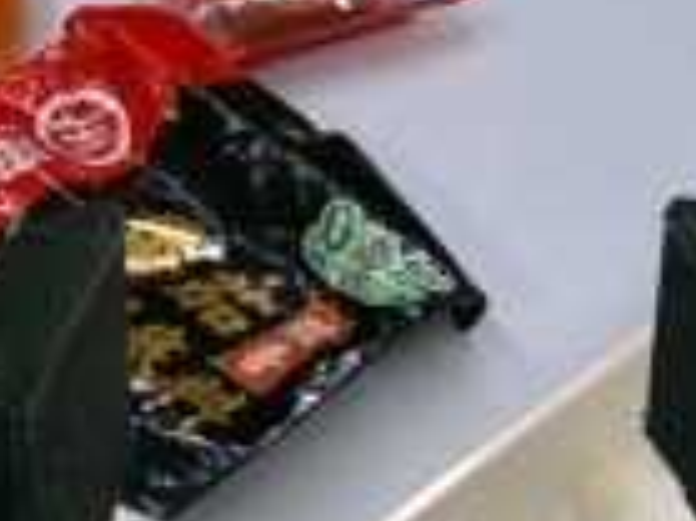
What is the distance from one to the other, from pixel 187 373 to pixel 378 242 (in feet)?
0.184

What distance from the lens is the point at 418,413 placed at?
271 mm

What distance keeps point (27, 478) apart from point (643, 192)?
279 mm

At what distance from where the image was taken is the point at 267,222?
0.283 m

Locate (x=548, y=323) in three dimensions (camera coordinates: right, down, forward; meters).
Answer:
(0.052, 0.016, 0.290)

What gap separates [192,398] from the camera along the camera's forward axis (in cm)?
24.3

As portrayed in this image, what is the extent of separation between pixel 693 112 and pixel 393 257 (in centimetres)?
13.8

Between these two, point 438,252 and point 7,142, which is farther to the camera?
point 7,142

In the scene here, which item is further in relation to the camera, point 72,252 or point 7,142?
point 7,142

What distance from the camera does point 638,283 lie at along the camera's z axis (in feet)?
0.987

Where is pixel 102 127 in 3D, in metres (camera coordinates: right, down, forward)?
(-0.069, -0.038, 0.304)

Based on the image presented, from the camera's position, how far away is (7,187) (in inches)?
11.25

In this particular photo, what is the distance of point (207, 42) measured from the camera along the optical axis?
336mm

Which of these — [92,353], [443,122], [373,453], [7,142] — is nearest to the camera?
[92,353]

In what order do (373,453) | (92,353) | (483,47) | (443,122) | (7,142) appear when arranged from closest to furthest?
(92,353)
(373,453)
(7,142)
(443,122)
(483,47)

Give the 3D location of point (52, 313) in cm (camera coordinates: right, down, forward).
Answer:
(-2.2, 0.4, 8.0)

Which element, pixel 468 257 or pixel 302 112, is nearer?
pixel 468 257

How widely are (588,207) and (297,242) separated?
93 mm

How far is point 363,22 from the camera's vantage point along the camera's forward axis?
36.0cm

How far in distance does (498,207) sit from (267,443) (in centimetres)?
11.5

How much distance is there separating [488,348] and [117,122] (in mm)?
120

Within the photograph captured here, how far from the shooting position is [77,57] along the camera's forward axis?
1.033 feet

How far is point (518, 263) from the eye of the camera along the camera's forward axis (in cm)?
30.4
